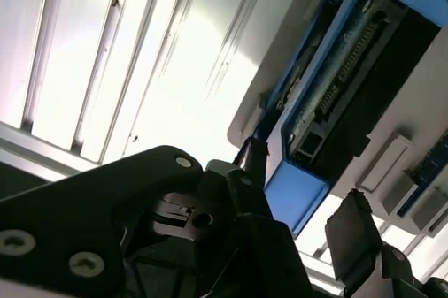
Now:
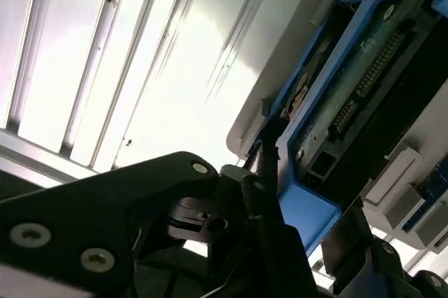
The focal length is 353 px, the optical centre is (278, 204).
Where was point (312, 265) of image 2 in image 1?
[312, 253]
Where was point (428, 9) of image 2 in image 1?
[397, 1]
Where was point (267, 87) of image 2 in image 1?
[265, 81]
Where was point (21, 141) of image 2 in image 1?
[34, 140]
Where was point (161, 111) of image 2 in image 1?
[165, 108]
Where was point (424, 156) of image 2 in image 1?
[416, 143]
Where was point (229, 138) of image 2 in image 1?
[230, 131]
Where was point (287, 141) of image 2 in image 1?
[280, 127]
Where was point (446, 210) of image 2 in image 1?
[439, 196]
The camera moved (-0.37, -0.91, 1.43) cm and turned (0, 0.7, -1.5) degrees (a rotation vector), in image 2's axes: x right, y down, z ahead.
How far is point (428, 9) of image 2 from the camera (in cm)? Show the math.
Same point in image 1: (397, 1)
Lens distortion: small
With the camera's turn undone = (397, 1) rotated by (0, -0.7, 1.5) degrees = (397, 5)
Parallax in x = 397 - 428 = -31 px
Pixels from centre = 397 - 278 = 119 px
Depth = (focal length · move right - pixels from centre · move ahead) / parallax = (353 · (-0.37) - 119 · 1.43) / (-31) = (-130.61 - 170.17) / (-31) = -300.78 / (-31) = 9.7 cm
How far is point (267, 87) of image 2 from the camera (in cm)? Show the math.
Same point in image 1: (265, 81)
Lens distortion: small
With the camera's turn undone = (265, 81) rotated by (0, -0.7, 1.5) degrees = (264, 81)
Parallax in y = 81 - 87 = -6 px, too small to triangulate
Depth by eye ≈ 25.5 cm
